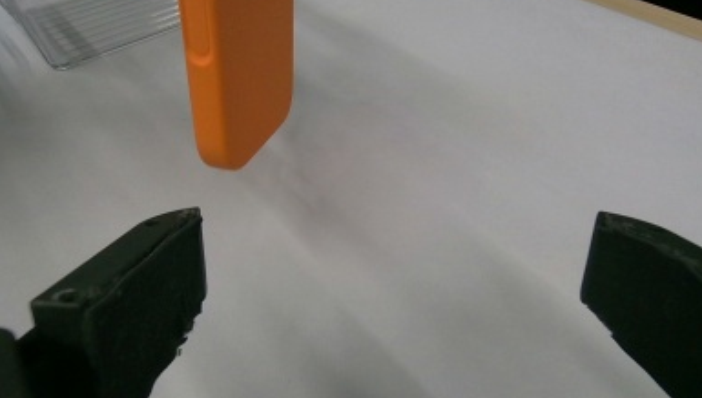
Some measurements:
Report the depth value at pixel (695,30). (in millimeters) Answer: 348 mm
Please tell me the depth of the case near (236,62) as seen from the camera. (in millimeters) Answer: 125 mm
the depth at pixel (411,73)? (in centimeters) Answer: 26.2 cm
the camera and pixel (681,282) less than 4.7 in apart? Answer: yes
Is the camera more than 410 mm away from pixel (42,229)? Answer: no
